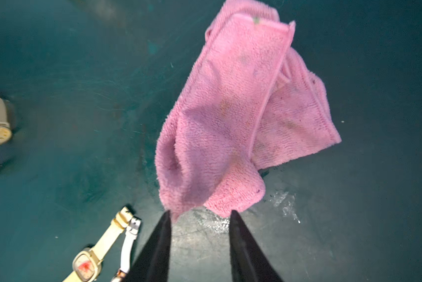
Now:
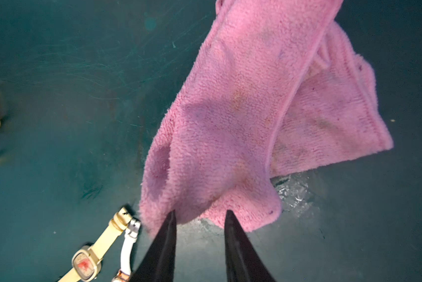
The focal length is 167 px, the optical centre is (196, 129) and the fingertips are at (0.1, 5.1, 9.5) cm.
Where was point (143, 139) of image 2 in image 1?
[145, 144]
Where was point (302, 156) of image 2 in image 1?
[277, 152]
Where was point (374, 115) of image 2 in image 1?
[324, 116]
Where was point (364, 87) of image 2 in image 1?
[317, 96]
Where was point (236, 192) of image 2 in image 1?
[230, 176]
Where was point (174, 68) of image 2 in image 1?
[172, 83]
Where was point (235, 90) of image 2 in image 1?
[221, 100]
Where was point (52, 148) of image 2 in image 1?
[59, 155]
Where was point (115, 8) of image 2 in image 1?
[123, 35]
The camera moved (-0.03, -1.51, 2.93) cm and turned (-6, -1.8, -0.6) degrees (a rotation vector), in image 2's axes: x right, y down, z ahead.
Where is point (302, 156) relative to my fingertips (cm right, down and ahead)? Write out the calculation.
Match in image 1: (277, 152)
Lens distortion: small
Corrected for the turn = (277, 152) rotated by (6, 1.8, 0.6) degrees = (283, 135)
Parallax in y = 135 - 156 = -21 px
Pixels from centre = 135 - 129 = 6 px
Depth = (focal length · move down - pixels from centre · move ahead) / parallax = (167 · (-1.51) - 6 · 2.93) / (-21) = (-252.17 - 17.58) / (-21) = -269.75 / (-21) = 12.8 cm
Right of the camera = (x - centre x) · depth / focal length = (302 - 196) · 12.8 / 167 = 8.1 cm
Down from the camera = (y - centre y) · depth / focal length = (156 - 129) · 12.8 / 167 = 2.1 cm
Offset = (right, down, depth) - fingertips = (8.1, 2.1, 12.8) - (0.1, 5.1, 9.5) = (8.0, -3.0, 3.3) cm
Between the fingers? no
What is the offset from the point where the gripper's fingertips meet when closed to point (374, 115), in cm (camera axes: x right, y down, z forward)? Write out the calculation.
Match in image 1: (324, 116)
Lens distortion: small
Corrected for the turn = (324, 116) rotated by (6, 1.8, 0.6) degrees = (335, 99)
Parallax in x = 335 - 374 = -39 px
Pixels from centre = 335 - 196 = 139 px
Depth = (focal length · move right - pixels from centre · move ahead) / parallax = (167 · (-0.03) - 139 · 2.93) / (-39) = (-5.01 - 407.27) / (-39) = -412.28 / (-39) = 10.6 cm
Right of the camera = (x - centre x) · depth / focal length = (374 - 196) · 10.6 / 167 = 11.3 cm
Down from the camera = (y - centre y) · depth / focal length = (115 - 129) · 10.6 / 167 = -0.9 cm
Offset = (right, down, depth) - fingertips = (11.3, -0.9, 10.6) - (0.1, 5.1, 9.5) = (11.2, -6.0, 1.1) cm
Between the fingers? no
